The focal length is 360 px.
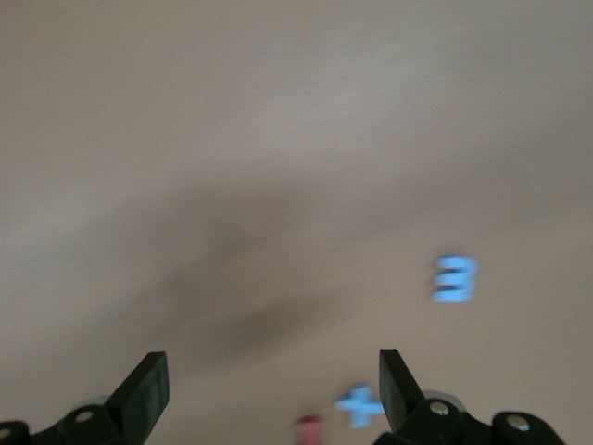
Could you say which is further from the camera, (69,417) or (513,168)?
(513,168)

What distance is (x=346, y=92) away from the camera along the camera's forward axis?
0.255 meters

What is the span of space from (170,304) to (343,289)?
0.444 ft

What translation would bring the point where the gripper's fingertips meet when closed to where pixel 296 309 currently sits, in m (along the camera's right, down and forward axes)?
(0.009, 0.008, 0.120)

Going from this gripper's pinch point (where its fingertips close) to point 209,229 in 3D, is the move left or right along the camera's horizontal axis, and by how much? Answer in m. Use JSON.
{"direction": "left", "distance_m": 0.056}

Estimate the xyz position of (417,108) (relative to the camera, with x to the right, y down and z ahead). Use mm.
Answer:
(86, -84, 259)

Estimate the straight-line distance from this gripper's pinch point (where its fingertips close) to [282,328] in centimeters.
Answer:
12.5

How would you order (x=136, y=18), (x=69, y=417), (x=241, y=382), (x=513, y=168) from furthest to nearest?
(x=241, y=382)
(x=513, y=168)
(x=136, y=18)
(x=69, y=417)

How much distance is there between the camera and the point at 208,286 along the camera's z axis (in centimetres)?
27.7

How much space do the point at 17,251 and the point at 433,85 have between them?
0.331 meters

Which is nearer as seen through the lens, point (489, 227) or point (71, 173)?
point (71, 173)

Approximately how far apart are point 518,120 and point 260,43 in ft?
0.642

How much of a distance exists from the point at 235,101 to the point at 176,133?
0.048 m

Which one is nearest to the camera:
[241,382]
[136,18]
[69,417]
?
[69,417]

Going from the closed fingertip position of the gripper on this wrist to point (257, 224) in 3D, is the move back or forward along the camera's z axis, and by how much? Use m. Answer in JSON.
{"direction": "forward", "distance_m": 0.106}

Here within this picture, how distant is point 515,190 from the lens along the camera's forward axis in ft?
0.897

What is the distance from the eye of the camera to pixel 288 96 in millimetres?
254

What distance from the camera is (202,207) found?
0.266 meters

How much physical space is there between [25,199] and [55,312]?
0.089m

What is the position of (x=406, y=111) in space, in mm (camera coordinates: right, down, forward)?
(78, -81, 259)

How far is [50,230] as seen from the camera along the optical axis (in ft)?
0.867

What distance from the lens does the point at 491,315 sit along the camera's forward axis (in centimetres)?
29.3

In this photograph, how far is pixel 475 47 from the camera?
0.828 feet

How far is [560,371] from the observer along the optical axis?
0.306 metres

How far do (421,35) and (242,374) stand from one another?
0.953 ft

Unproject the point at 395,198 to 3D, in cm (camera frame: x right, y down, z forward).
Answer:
(7.3, -1.9, 27.1)

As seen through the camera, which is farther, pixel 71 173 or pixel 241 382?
pixel 241 382
